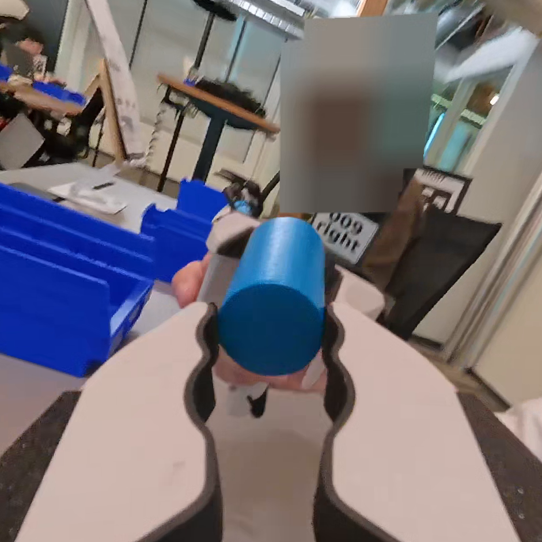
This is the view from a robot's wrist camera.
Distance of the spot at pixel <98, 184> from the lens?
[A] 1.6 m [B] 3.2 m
[A]
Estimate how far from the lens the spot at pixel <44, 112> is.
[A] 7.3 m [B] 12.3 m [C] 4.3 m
[C]
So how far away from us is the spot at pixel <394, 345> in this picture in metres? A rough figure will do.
0.1 m.
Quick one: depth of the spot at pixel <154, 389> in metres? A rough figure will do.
0.1 m.
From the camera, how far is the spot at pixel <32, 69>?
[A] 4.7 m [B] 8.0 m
[A]
